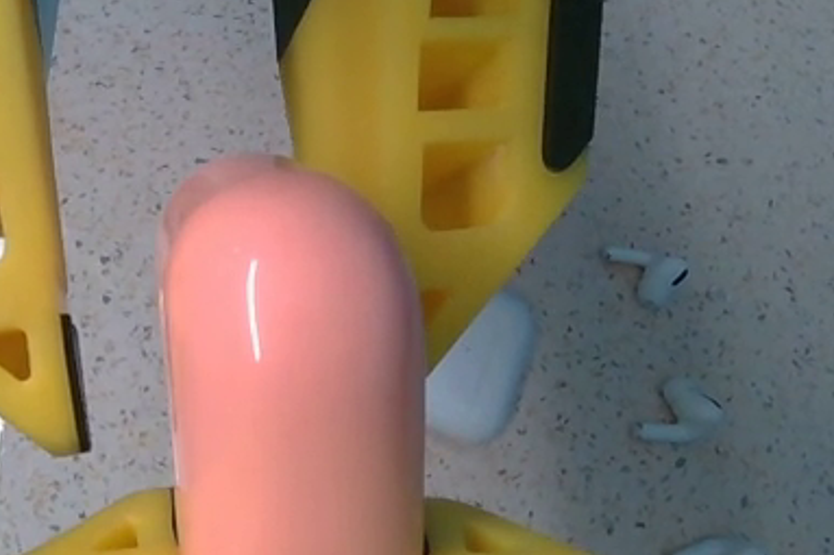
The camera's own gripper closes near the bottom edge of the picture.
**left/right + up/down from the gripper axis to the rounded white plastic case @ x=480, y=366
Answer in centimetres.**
right 6.4 centimetres; down 10.8 centimetres

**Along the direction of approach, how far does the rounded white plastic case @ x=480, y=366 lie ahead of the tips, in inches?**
7.4 inches

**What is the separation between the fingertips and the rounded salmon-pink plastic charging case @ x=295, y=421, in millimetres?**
37 millimetres

